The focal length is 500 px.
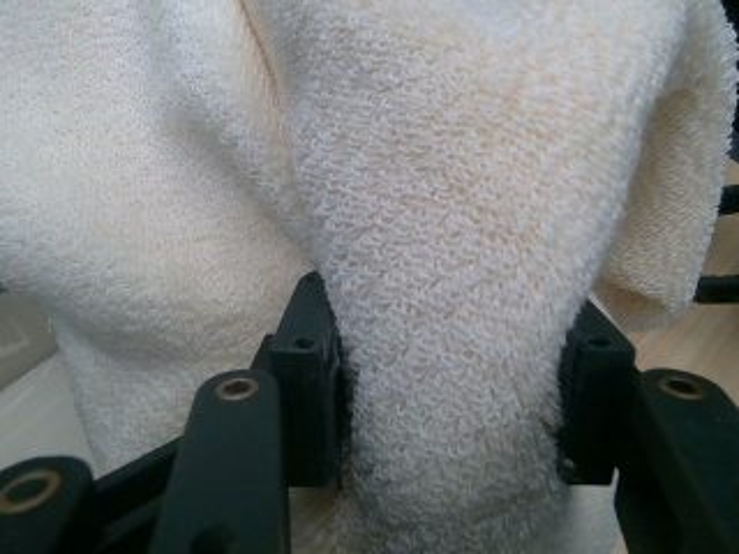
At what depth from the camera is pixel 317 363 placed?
7.4 centimetres

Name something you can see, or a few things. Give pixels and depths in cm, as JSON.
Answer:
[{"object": "towel", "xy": [444, 231], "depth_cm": 7.8}]

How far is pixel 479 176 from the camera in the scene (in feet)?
0.253

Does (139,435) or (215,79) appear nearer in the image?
(215,79)

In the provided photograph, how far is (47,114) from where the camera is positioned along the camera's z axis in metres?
0.104

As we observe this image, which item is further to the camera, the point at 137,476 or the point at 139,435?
the point at 139,435

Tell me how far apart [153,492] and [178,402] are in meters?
0.050

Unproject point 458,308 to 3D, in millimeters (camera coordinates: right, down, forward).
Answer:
(14, 5, 78)

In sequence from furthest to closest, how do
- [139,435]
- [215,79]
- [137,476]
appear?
[139,435] > [215,79] > [137,476]

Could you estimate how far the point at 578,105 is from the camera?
0.249ft

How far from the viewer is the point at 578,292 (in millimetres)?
79

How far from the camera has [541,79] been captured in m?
0.076

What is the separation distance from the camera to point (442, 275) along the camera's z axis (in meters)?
0.078

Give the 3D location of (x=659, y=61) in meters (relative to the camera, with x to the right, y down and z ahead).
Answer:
(0.046, -0.034, 0.078)

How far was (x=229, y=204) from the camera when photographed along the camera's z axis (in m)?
0.104

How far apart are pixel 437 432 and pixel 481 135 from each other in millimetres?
47

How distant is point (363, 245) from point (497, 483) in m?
0.043
